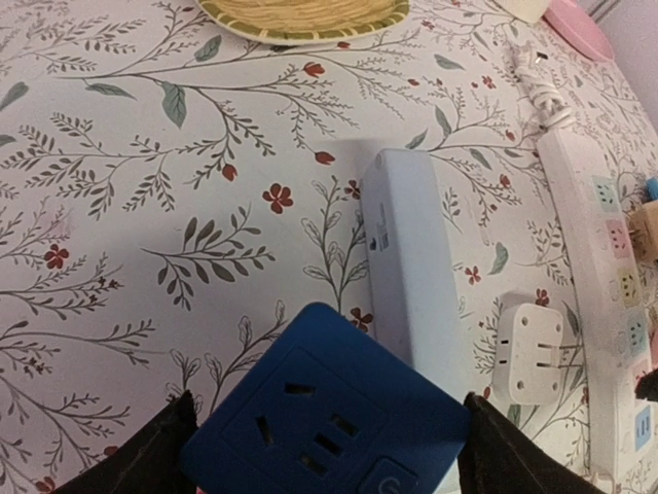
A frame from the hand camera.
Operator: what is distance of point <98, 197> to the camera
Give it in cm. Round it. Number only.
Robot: 16
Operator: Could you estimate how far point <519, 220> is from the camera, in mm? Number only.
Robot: 237
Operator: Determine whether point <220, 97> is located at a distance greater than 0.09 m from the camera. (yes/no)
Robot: yes
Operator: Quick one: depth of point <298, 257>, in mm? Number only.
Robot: 183
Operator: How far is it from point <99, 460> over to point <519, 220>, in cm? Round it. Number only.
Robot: 31
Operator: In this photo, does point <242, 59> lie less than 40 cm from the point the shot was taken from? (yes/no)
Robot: yes
